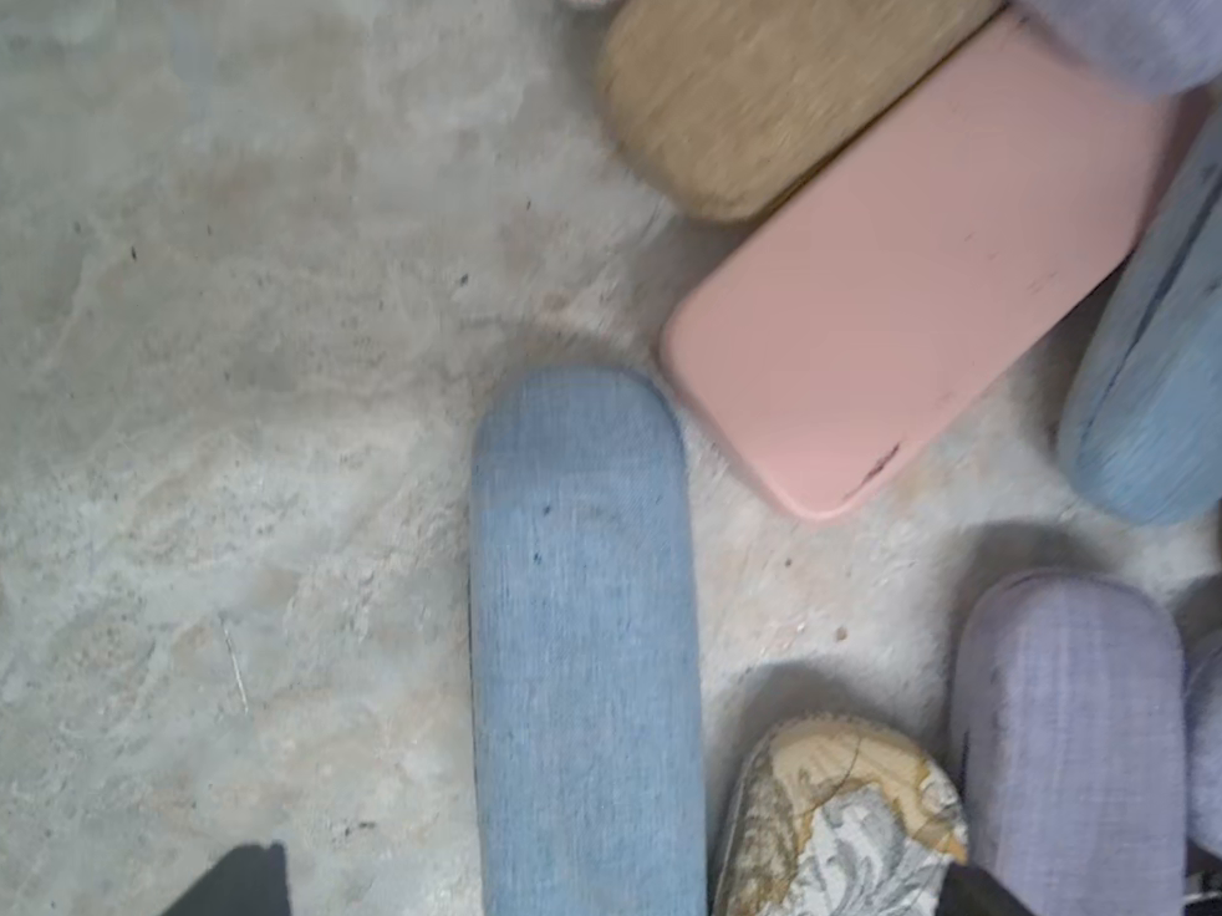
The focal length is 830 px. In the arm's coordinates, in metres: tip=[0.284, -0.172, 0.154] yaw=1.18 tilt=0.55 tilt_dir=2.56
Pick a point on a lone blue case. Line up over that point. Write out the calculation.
Lone blue case: pixel (583, 650)
Going straight down, the gripper lands at: (568, 651)
Offset right in the picture ≈ 0.004 m
Offset up in the picture ≈ 0.001 m
Picture right, in the arm's axes = (cos(yaw), sin(yaw)) = (cos(1.18), sin(1.18)) = (0.381, 0.925)
Picture up, in the arm's axes = (-sin(yaw), cos(yaw)) = (-0.925, 0.381)
Move = offset right · picture right + offset up · picture up = 0.004 · (0.381, 0.925) + 0.001 · (-0.925, 0.381) = (0.001, 0.004) m
Goal = tip + move = (0.284, -0.172) + (0.001, 0.004) = (0.285, -0.168) m
Length of the move = √(0.001² + 0.004²) = 0.004 m
Lined up already (within 0.02 m)? 0.004 < 0.02, so yes
